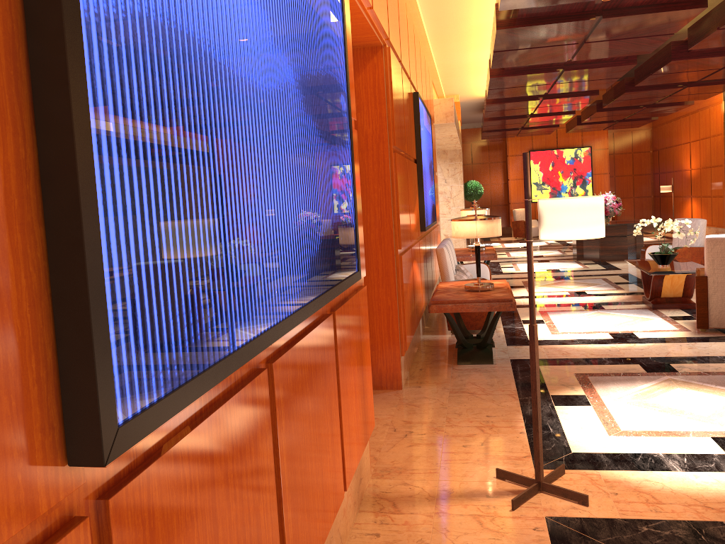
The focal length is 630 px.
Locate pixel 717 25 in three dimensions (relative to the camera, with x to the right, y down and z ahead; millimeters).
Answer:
(4268, -2655, 7540)

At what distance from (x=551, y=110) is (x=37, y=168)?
14308mm

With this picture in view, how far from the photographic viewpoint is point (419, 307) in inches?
241

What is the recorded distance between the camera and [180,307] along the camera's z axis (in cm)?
111

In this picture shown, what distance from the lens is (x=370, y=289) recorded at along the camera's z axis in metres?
4.87

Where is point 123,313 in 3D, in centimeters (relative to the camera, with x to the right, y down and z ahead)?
(-35, 10, 93)

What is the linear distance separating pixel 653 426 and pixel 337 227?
2632 millimetres

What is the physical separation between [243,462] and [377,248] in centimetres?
340

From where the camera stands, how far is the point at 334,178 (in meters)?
2.39

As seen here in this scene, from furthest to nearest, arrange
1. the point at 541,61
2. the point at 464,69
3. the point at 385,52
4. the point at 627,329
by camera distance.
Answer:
the point at 464,69 > the point at 541,61 > the point at 627,329 > the point at 385,52

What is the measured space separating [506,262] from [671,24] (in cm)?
704

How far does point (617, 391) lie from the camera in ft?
14.9

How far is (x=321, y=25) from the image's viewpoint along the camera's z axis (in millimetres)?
2302

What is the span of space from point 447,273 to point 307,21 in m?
4.94

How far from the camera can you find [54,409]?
0.85 meters

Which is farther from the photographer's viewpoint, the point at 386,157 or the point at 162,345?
the point at 386,157

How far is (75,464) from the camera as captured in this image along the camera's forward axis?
33.9 inches

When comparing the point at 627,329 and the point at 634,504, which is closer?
the point at 634,504

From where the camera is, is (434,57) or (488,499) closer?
(488,499)

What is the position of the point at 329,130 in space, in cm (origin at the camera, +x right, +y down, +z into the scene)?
(-12, -43, 235)

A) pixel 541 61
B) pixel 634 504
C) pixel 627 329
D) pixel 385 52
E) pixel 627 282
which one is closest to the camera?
pixel 634 504

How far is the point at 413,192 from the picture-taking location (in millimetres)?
6105

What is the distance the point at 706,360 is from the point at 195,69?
5245 mm
